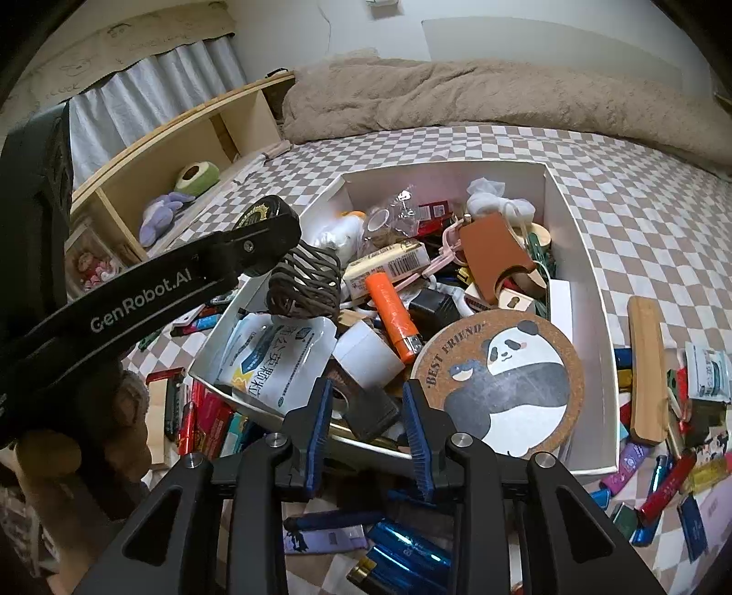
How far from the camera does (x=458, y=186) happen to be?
0.303 metres

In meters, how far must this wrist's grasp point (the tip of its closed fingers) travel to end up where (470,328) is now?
0.075

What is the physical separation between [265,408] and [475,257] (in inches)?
7.49

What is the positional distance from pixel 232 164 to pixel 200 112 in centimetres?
38.3

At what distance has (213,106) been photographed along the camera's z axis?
0.599 metres

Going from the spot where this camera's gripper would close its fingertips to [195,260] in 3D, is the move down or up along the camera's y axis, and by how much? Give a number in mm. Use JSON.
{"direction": "up", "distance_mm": 54}

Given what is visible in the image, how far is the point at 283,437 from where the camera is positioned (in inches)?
3.02

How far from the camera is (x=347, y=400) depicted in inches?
6.52

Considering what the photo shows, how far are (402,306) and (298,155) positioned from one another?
2.651ft

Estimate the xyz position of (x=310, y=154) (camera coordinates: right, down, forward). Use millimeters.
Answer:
(-183, -503, 769)

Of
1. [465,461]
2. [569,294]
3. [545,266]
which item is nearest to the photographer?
[465,461]

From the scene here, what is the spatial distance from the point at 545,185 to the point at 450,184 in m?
0.116

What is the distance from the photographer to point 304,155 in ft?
2.531

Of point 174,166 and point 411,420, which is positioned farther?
point 174,166

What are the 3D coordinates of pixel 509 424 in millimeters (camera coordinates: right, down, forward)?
(69, 54, 119)

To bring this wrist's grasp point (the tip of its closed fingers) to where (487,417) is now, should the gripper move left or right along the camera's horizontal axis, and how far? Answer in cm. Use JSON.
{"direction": "right", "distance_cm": 5.8}

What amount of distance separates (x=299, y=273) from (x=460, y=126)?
2.534 feet

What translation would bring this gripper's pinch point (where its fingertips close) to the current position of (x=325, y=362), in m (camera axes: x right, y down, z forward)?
(-0.027, -0.008, 0.040)

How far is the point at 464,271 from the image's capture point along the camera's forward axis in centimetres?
25.1

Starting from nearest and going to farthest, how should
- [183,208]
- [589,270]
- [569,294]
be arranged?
1. [589,270]
2. [569,294]
3. [183,208]

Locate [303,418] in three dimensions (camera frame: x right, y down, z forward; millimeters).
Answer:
(-22, 35, 89)

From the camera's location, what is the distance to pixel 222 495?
0.062m

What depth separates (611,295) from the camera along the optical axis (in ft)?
0.772

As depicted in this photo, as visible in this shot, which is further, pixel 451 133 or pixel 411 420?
pixel 451 133

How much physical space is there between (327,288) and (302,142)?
90.5cm

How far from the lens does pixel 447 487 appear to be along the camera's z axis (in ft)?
0.204
